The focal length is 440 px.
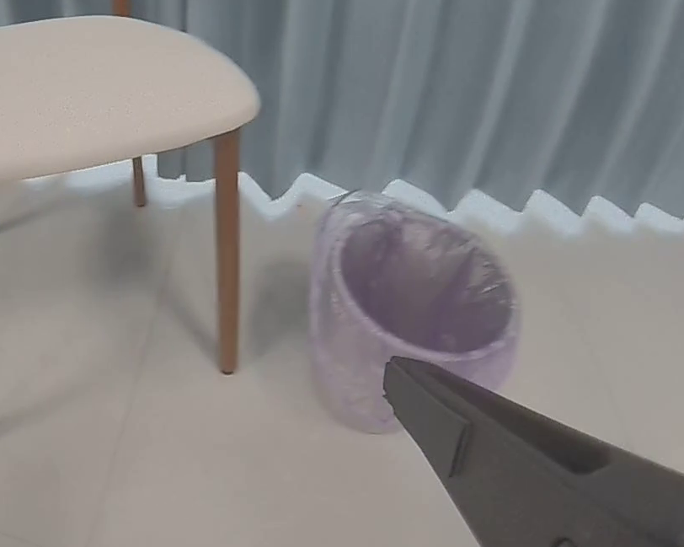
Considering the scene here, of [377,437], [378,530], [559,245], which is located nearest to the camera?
[378,530]

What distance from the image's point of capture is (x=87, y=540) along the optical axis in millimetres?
437

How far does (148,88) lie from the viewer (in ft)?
1.056

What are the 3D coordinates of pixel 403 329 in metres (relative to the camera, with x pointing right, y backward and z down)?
(0.087, -0.648, 0.078)

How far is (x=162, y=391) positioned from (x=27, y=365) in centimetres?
21.0

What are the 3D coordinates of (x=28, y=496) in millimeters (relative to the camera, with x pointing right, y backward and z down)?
(-352, -437, 307)

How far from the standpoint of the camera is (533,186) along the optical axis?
39.20 inches

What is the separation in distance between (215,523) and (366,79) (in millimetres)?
767

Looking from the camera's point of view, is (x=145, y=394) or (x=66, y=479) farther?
(x=145, y=394)

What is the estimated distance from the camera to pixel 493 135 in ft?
3.173

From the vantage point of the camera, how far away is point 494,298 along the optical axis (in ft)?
1.835

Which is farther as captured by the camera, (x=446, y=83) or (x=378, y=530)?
(x=446, y=83)

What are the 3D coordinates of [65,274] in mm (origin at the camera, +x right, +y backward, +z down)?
(-475, -667, 23)

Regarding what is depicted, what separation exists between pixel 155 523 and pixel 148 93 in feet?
1.626

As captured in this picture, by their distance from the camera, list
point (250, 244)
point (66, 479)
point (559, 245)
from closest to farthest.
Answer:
point (66, 479), point (250, 244), point (559, 245)

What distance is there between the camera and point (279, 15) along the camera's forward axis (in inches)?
26.65

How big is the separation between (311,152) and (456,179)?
32.3 cm

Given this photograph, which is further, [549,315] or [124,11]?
[549,315]

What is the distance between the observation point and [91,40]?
0.383 m

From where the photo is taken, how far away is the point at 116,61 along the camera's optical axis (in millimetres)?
354

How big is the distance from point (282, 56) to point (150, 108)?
47.3 centimetres

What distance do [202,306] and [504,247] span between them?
661 millimetres

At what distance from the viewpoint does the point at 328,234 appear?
0.551m
